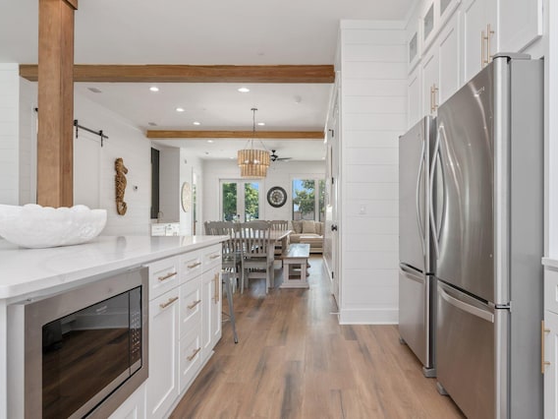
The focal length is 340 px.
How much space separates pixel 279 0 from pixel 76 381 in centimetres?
325

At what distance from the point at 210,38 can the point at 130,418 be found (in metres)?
3.66

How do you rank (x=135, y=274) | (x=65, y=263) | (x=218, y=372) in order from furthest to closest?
(x=218, y=372)
(x=135, y=274)
(x=65, y=263)

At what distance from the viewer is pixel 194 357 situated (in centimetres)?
206

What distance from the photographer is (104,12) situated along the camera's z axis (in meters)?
3.29

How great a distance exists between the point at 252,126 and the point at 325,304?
456 centimetres

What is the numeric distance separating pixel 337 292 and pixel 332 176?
1.93 m

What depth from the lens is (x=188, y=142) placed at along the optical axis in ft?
27.8

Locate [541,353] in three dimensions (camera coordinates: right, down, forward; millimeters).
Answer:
(1079, 591, 1420)

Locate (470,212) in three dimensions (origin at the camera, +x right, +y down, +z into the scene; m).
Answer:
(0.93, 0.02, 1.67)

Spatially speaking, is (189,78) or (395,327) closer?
(395,327)

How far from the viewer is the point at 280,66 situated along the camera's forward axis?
14.6 feet

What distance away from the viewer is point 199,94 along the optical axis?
5443 mm

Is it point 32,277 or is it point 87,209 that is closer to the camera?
point 32,277

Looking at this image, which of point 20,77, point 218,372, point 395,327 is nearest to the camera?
point 218,372

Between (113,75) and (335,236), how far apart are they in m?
3.56

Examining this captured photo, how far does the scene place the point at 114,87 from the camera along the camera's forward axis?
5186mm

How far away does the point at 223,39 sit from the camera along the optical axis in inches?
149

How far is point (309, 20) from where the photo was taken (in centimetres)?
341

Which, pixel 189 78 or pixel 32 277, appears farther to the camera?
pixel 189 78

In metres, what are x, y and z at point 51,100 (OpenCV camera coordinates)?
(-1.85, -0.88, 2.75)

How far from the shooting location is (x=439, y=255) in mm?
2026

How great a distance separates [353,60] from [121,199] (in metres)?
5.16
